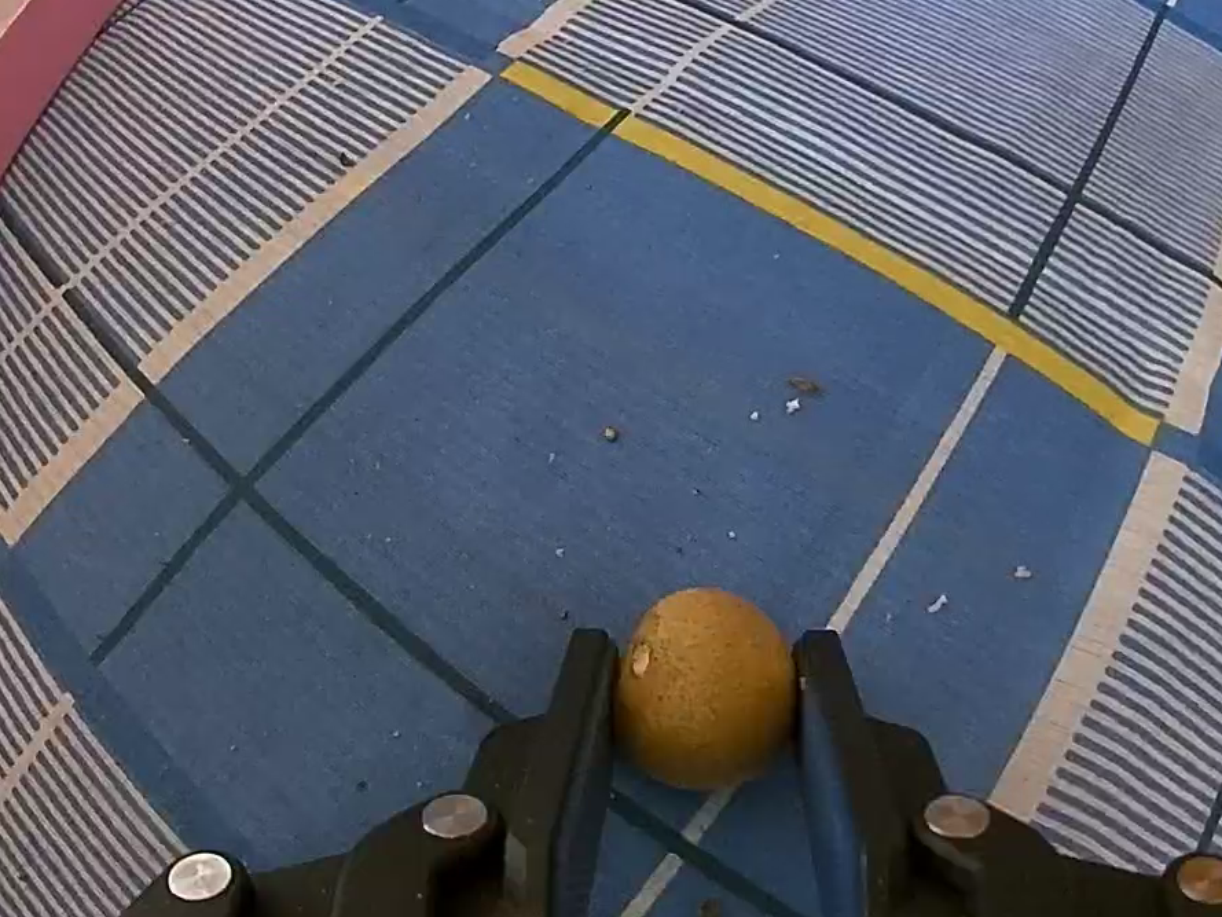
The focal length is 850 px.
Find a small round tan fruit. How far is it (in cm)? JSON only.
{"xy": [708, 675], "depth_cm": 10.7}
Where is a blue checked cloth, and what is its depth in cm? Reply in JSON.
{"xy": [1013, 304], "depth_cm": 15.9}
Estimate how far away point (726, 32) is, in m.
0.193
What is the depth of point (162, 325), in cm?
14.7
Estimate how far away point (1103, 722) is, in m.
0.122
